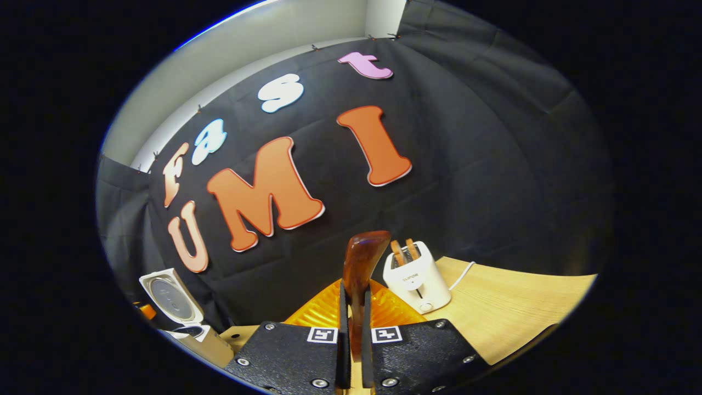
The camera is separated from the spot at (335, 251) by 51.1 centimetres.
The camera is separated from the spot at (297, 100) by 55.1 centimetres.
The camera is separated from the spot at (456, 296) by 31.1 centimetres.
